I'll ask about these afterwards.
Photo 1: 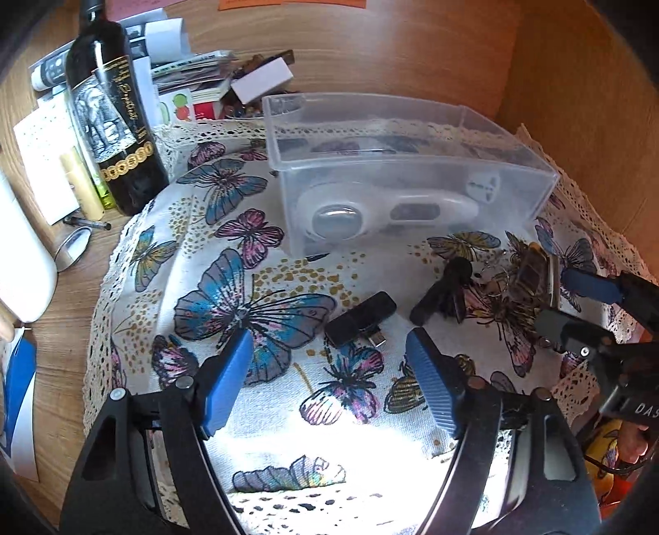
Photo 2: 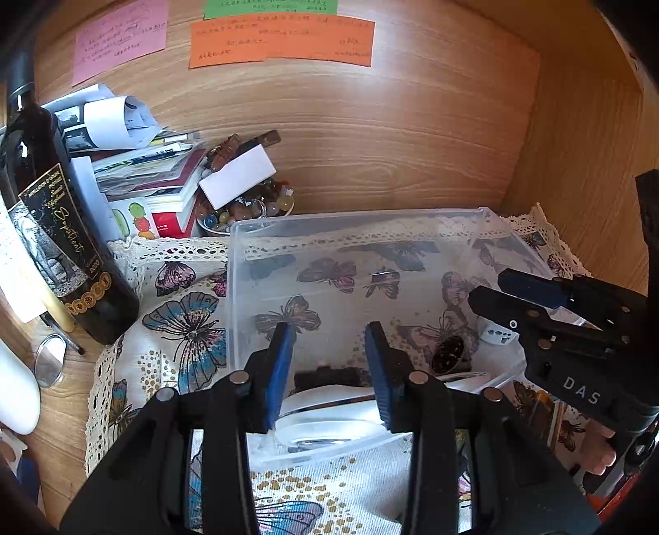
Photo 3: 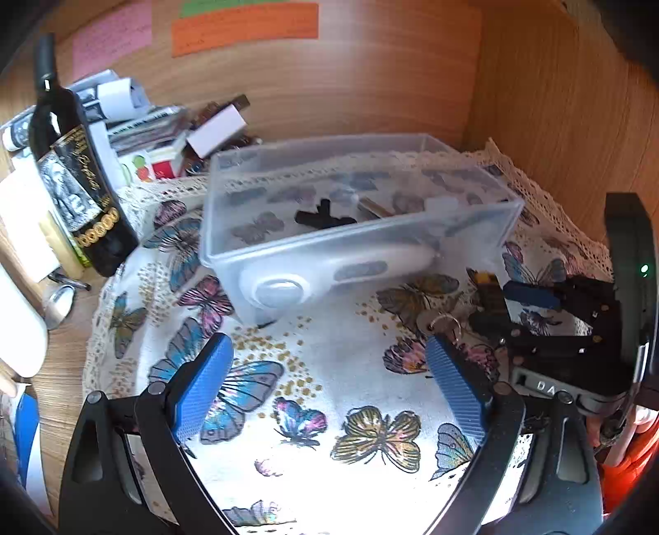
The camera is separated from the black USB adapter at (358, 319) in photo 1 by 139 millimetres.
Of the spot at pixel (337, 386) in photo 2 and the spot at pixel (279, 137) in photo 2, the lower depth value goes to the spot at pixel (337, 386) in photo 2.
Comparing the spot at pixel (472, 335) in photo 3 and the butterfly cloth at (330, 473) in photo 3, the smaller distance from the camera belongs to the butterfly cloth at (330, 473) in photo 3.
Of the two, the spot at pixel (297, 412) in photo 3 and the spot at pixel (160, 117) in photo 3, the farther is the spot at pixel (160, 117) in photo 3.
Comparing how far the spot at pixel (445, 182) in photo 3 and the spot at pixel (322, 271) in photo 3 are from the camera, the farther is the spot at pixel (445, 182) in photo 3.
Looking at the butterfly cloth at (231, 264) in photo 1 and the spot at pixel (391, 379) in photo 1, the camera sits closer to the spot at pixel (391, 379) in photo 1.
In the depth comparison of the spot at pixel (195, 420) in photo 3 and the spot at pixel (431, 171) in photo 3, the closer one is the spot at pixel (195, 420) in photo 3.
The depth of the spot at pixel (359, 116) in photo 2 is 271 millimetres.
